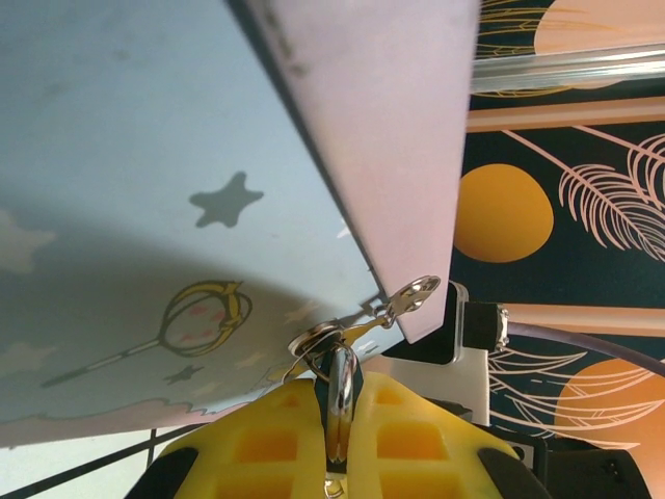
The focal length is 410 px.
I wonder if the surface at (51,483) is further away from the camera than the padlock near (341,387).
Yes.
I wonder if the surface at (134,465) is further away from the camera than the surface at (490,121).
No.
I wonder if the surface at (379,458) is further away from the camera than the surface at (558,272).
No.
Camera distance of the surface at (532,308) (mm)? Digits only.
666
